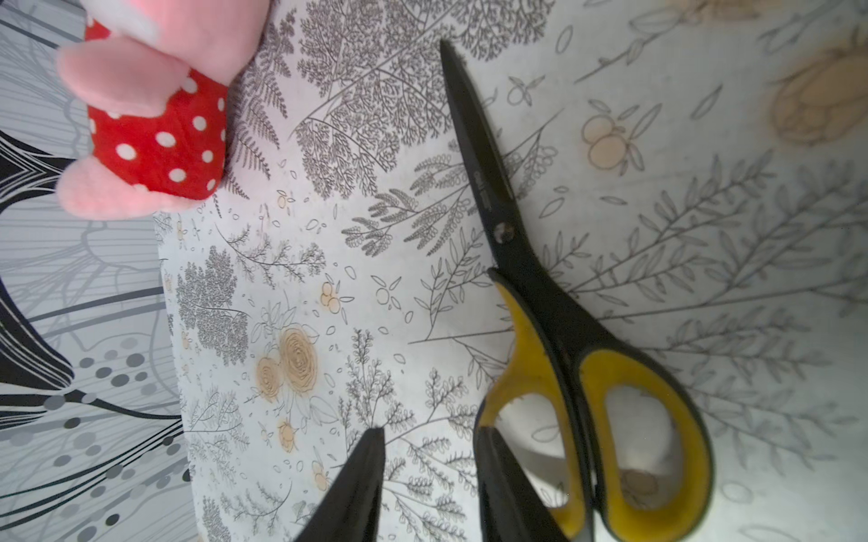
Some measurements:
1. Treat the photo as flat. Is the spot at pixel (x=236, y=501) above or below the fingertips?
In the photo, the spot at pixel (x=236, y=501) is below the fingertips.
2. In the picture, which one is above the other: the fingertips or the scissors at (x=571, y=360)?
The scissors at (x=571, y=360) appears above the fingertips in the picture.
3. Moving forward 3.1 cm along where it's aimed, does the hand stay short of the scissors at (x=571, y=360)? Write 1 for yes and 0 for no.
0
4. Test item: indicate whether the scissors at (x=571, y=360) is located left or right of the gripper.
Right, judging by the image.
